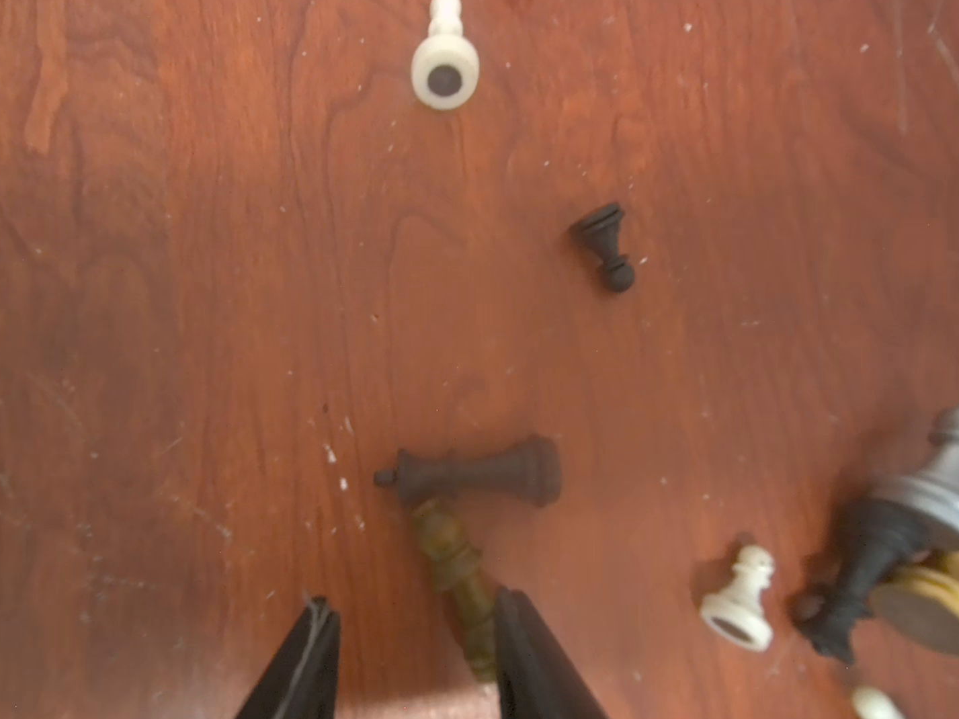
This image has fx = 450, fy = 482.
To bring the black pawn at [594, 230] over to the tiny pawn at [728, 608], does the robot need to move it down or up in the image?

down

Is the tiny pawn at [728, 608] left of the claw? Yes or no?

no

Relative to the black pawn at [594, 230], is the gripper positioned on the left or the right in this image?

left

